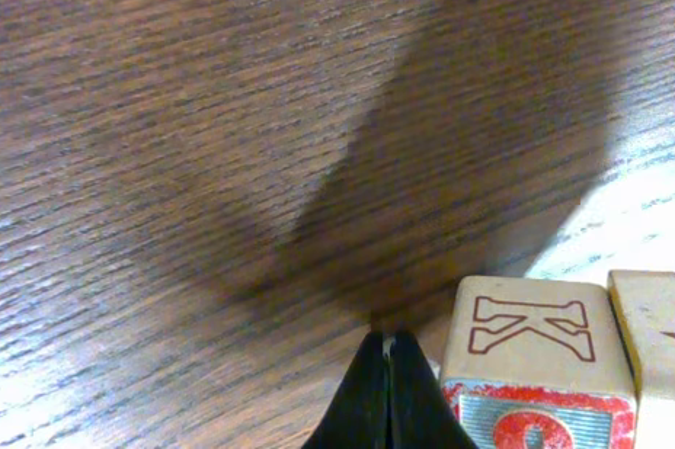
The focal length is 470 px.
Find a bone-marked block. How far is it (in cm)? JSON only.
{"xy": [534, 377], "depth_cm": 7.3}
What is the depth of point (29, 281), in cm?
7.1
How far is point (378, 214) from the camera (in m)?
0.090
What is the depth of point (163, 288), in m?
0.079
